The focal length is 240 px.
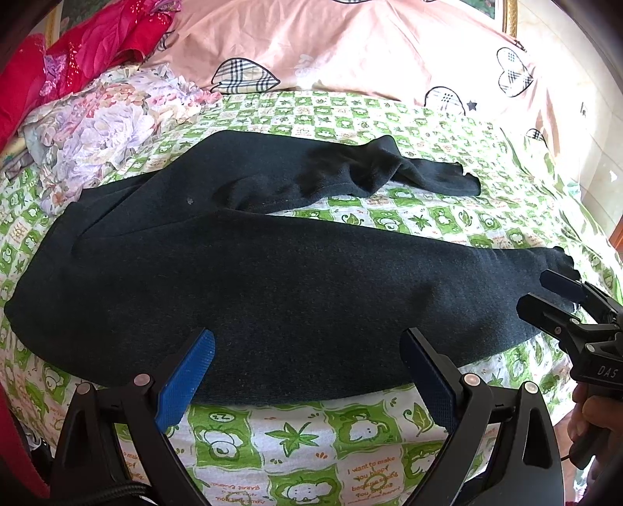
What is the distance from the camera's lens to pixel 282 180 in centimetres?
26.3

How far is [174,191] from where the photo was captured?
220mm

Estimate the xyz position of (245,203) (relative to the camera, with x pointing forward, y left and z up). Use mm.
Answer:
(231, 62, 57)

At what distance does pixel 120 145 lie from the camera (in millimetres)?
319

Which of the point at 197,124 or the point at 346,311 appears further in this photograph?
the point at 197,124

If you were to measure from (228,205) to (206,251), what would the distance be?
6.4cm

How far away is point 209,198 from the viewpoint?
0.227 meters

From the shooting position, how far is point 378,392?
0.410 feet

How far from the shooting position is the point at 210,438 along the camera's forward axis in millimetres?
102

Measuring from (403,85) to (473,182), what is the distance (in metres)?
0.369

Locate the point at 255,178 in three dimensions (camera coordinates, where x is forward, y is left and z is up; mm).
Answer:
(255, 58, 92)

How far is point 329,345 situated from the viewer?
141 mm

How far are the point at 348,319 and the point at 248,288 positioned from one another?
72 mm

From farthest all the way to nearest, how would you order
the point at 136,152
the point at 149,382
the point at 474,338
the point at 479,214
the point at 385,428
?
the point at 136,152
the point at 479,214
the point at 474,338
the point at 385,428
the point at 149,382

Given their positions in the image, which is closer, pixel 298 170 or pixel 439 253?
pixel 439 253

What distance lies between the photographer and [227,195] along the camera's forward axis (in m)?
0.233

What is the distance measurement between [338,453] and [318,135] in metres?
0.398
